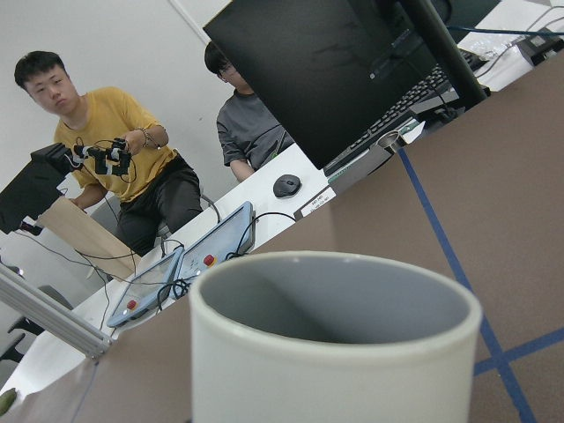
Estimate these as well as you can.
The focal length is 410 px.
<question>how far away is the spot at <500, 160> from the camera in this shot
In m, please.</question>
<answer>0.5 m</answer>
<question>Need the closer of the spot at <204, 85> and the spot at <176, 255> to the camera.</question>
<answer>The spot at <176, 255></answer>
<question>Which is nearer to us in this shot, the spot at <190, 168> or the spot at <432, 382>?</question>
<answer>The spot at <432, 382></answer>
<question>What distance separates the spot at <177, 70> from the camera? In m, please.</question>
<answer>2.5 m</answer>
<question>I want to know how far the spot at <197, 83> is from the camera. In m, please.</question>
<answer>2.6 m</answer>
